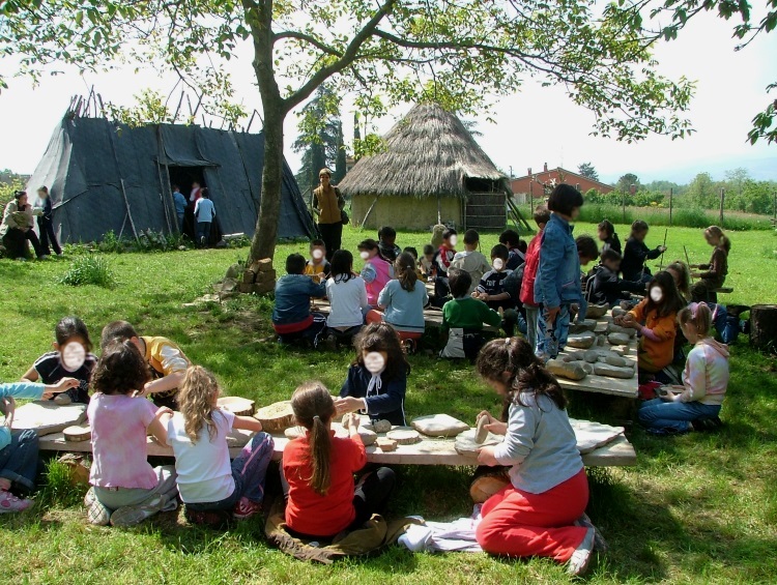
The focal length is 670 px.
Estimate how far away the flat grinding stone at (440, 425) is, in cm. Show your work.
Endpoints: (411, 425), (468, 425)
Actual span ≈ 35.8 cm
Span in the image = 468 − 411 = 57 px
Distance from the camera = focal length × actual span ÷ span in the image = 670 × 35.8 ÷ 57 = 420.8 cm
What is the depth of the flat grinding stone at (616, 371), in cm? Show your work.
Endpoints: (592, 367), (634, 374)
Actual span ≈ 34.2 cm
Span in the image = √((634 − 592)² + (374 − 367)²) = 43 px
Distance from the camera = focal length × actual span ÷ span in the image = 670 × 34.2 ÷ 43 = 532.9 cm
